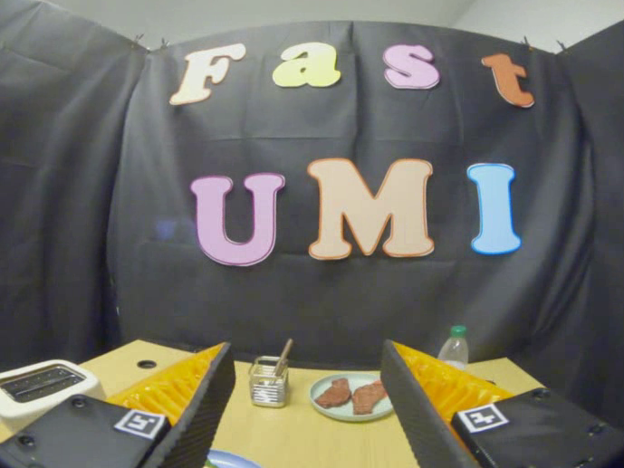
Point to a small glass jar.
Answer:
(269, 383)

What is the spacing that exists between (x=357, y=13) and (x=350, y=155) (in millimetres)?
924

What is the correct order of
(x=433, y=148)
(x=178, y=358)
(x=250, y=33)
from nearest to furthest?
1. (x=178, y=358)
2. (x=433, y=148)
3. (x=250, y=33)

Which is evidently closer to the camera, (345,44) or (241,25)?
(345,44)

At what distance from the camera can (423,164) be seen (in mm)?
812

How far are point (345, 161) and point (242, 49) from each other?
705mm

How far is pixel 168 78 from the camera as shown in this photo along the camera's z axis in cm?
93.5

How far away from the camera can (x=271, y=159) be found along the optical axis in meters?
0.858

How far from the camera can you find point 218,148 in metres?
0.882

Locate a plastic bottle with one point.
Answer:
(453, 345)

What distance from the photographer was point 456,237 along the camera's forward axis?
2.603 feet

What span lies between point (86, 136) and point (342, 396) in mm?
1179

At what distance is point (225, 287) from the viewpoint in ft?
2.778

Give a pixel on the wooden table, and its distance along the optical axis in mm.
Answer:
(304, 449), 382 mm

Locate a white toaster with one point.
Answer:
(37,388)

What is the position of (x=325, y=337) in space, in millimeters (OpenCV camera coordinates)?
(39, 342, 811)

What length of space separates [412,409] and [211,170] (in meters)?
0.917

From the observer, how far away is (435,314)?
0.782 m

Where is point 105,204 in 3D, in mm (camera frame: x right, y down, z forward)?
(-725, -120, 857)

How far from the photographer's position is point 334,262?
820mm

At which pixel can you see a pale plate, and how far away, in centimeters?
(318, 402), 52.8 centimeters

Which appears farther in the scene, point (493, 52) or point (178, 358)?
point (493, 52)
